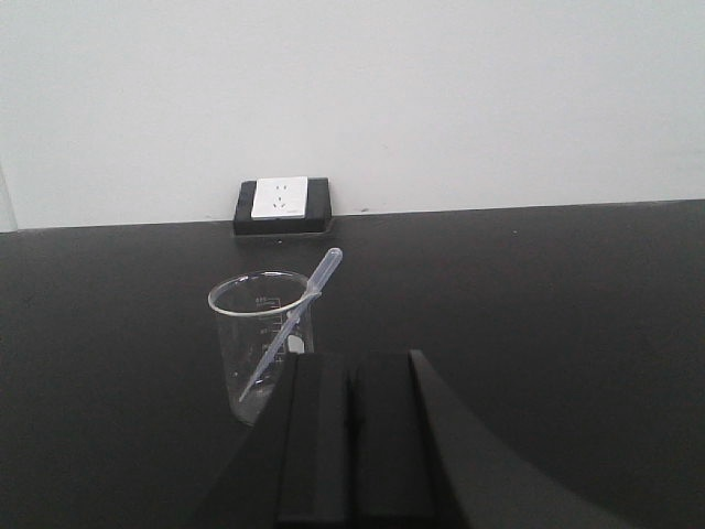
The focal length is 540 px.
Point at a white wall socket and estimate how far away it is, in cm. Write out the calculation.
Location: (278, 198)
Opposite edges: (254, 199), (306, 196)
Size in pixels = √((306 - 254)² + (199 - 196)²) = 52 px
Real size ≈ 8.4 cm
Depth = focal length · real size / size in pixels = 540 · 8.4 / 52 = 87.2 cm
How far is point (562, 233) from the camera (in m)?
0.752
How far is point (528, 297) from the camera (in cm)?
57.1
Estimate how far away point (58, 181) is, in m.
0.926
